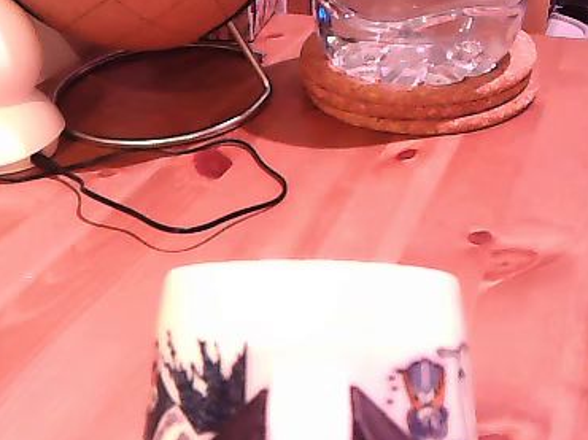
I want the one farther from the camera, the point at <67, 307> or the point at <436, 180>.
point at <436, 180>
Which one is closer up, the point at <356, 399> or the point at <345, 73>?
point at <356, 399>
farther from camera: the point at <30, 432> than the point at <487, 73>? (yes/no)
No.
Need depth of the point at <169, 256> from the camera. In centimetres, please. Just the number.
42.9
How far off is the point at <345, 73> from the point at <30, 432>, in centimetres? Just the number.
34.4
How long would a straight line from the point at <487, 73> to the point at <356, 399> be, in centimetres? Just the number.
46.0
